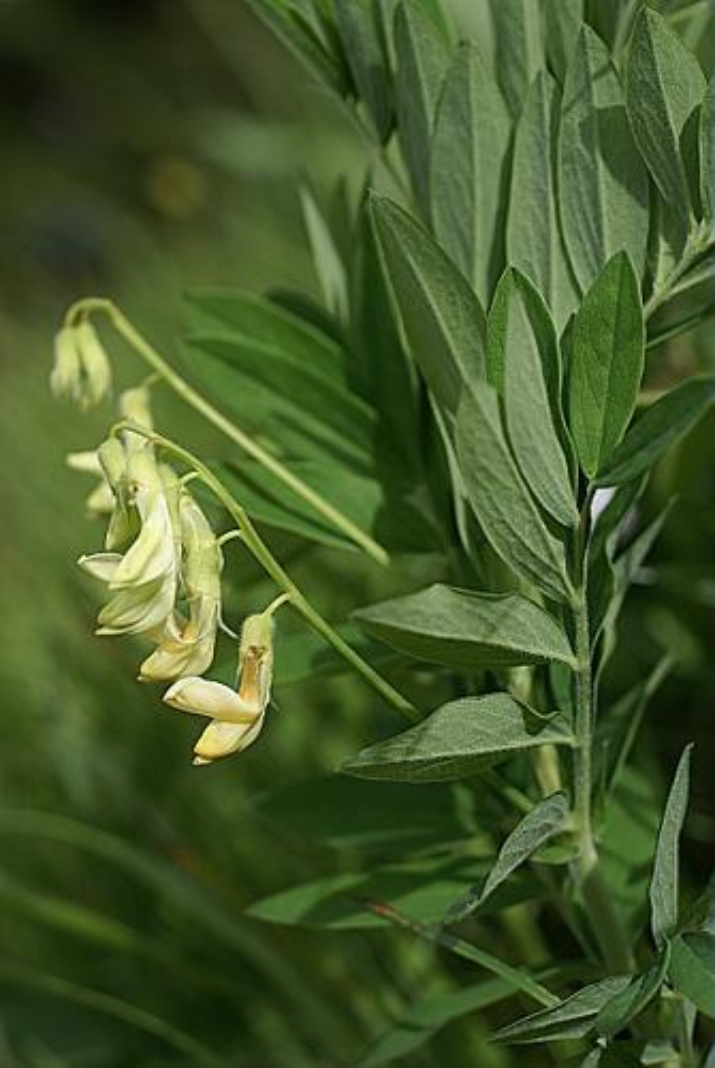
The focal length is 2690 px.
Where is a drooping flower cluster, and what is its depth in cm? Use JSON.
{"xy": [169, 575], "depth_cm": 40.7}
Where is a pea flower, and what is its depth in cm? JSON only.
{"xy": [199, 597], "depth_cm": 41.4}
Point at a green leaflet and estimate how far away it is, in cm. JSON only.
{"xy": [598, 165], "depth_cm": 43.4}
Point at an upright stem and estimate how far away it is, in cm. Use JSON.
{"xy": [583, 772], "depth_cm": 42.6}
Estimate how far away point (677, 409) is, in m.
0.410
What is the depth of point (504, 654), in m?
0.401
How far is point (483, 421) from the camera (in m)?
0.386
